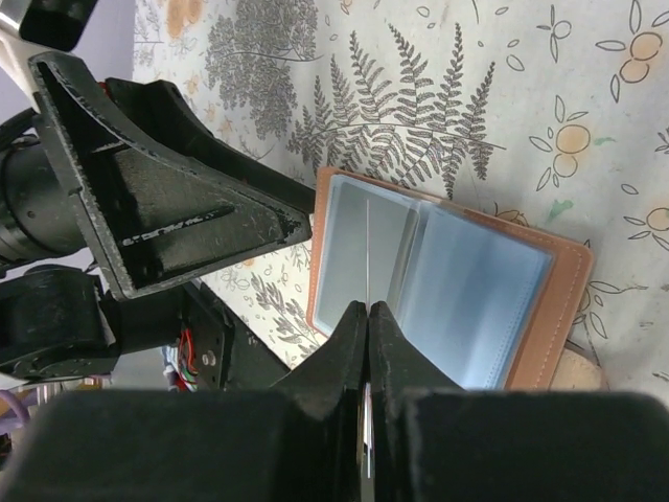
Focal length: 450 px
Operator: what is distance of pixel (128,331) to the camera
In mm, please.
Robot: Approximately 408mm.
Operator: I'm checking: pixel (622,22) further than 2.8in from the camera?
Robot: Yes
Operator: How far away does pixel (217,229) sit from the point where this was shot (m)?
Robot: Estimated at 0.208m.
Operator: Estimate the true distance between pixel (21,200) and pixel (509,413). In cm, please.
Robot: The distance is about 25.5cm.
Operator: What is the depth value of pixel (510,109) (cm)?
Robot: Depth: 18.3cm.
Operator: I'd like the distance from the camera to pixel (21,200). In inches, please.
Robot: Depth: 8.9in.
